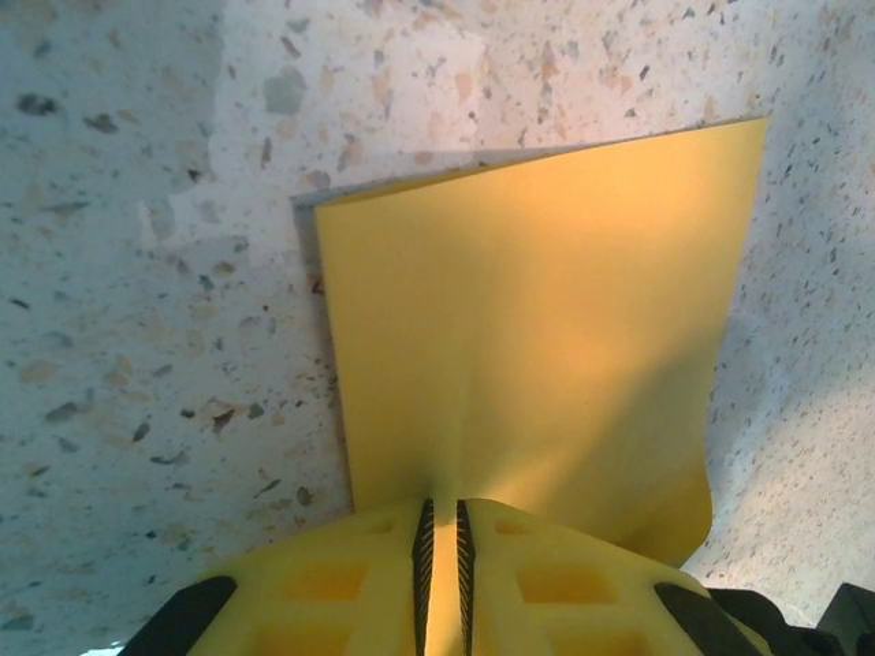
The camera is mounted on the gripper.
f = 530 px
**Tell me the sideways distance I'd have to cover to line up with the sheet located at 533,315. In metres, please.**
Right 0.015 metres

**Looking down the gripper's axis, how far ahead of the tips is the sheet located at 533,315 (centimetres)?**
Around 1.4 centimetres

